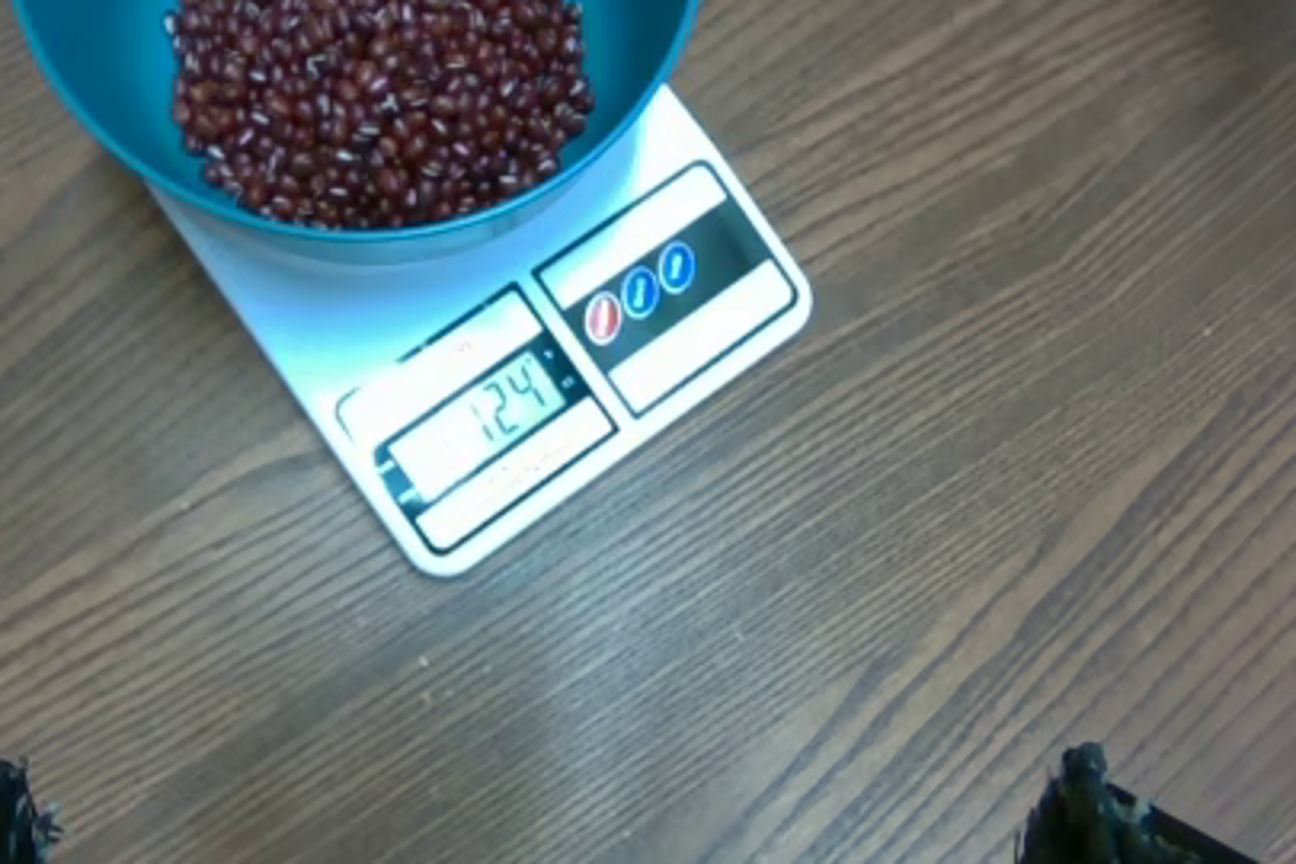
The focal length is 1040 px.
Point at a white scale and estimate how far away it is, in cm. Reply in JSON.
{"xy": [577, 356], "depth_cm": 31.9}
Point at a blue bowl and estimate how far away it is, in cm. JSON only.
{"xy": [350, 52], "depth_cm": 28.9}
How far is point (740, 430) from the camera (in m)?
0.337
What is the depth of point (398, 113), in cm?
28.4
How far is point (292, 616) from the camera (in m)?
0.317
